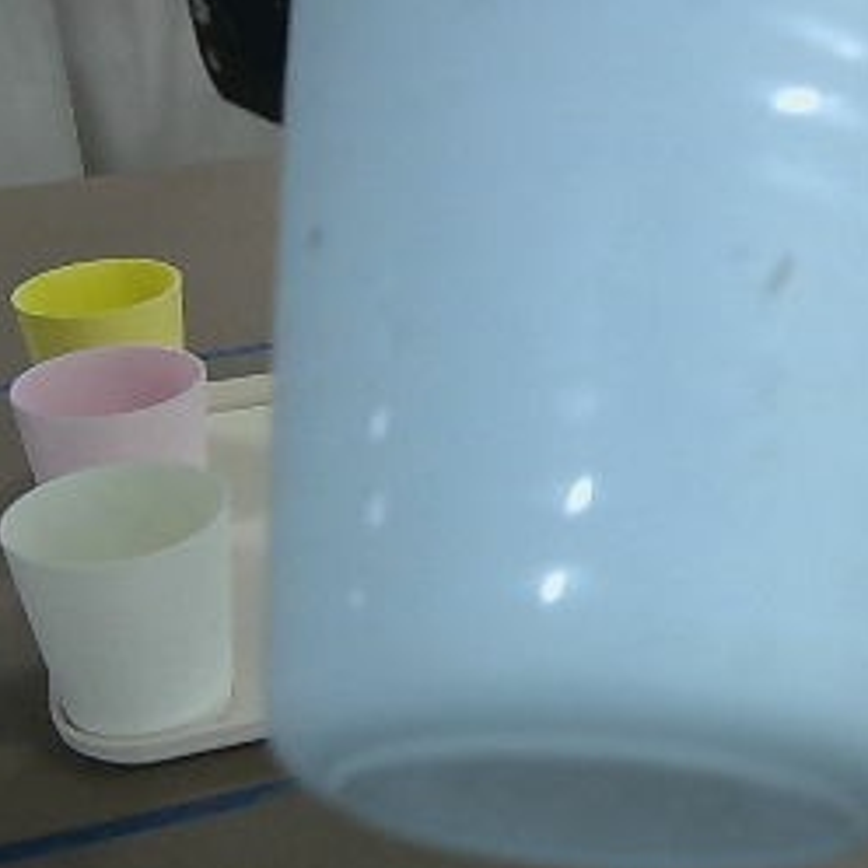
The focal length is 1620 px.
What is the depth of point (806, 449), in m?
0.143
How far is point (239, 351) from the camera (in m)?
0.901
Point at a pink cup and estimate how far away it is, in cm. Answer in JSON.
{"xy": [99, 407], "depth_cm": 67.9}
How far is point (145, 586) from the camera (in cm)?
53.2
